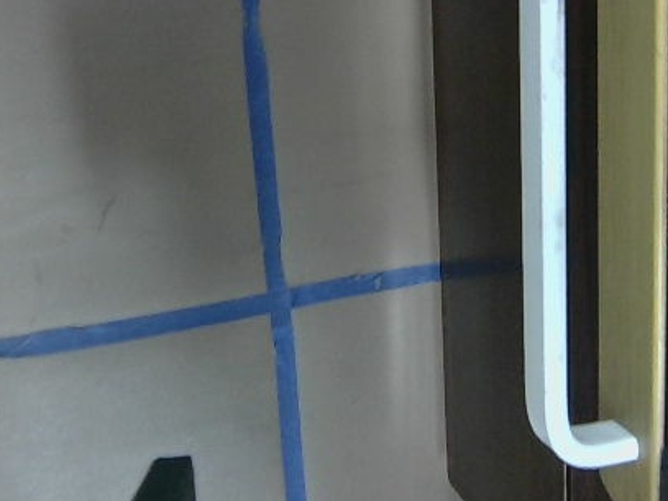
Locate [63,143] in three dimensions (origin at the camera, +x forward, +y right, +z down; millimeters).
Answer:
(315, -111, -44)

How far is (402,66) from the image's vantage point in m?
0.348

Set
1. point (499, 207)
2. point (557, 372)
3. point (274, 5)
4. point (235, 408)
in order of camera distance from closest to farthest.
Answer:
point (557, 372)
point (499, 207)
point (274, 5)
point (235, 408)

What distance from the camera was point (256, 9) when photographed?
12.78 inches

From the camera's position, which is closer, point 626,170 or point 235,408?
point 626,170

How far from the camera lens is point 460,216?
0.340 metres

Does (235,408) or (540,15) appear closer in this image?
(540,15)

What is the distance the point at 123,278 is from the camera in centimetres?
33.3

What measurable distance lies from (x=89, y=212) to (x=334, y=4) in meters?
0.140

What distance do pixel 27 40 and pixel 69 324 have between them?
0.119 metres

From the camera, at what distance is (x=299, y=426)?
37.0cm

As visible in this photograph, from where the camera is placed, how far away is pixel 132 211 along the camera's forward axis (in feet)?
1.076

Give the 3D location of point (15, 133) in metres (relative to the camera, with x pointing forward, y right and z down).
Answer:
(0.309, -0.128, -0.047)

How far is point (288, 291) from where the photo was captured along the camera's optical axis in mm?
355

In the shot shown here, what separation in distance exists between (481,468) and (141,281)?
0.173 m

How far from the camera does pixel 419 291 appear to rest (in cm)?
37.4

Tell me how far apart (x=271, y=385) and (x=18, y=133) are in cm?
15.6

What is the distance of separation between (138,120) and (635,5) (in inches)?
8.13

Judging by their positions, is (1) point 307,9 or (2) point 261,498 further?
(2) point 261,498

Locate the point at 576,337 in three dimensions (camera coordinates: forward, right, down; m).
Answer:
(0.240, 0.077, 0.027)

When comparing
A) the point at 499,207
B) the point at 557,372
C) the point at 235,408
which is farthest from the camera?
the point at 235,408

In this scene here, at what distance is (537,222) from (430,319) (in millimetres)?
168

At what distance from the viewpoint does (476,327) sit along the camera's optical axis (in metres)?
0.337
